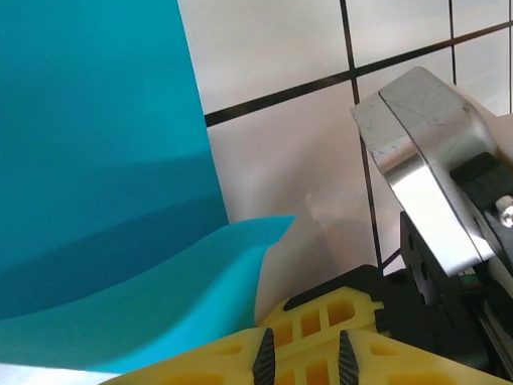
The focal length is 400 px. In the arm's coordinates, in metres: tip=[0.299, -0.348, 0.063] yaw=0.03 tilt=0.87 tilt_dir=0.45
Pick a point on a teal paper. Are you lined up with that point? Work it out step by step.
Teal paper: at (100, 183)
Where the gripper would land if lowered vertically: (187, 291)
Gap right in the picture ~ -0.025 m
Gap up in the picture ~ 0.037 m
Picture right, in the arm's axes = (cos(yaw), sin(yaw)) = (cos(0.03), sin(0.03)) = (1.000, 0.030)
Picture up, in the arm's axes = (-sin(yaw), cos(yaw)) = (-0.030, 1.000)
Move = gap right * picture right + gap up * picture up = -0.025 * (1.000, 0.030) + 0.037 * (-0.030, 1.000) = (-0.026, 0.036) m
New position = tip + move = (0.299, -0.348) + (-0.026, 0.036) = (0.273, -0.312) m
Length of the move = sqrt((-0.026)**2 + 0.036**2) = 0.044 m
Lined up (within 0.02 m)? 0.044 >= 0.02, so no
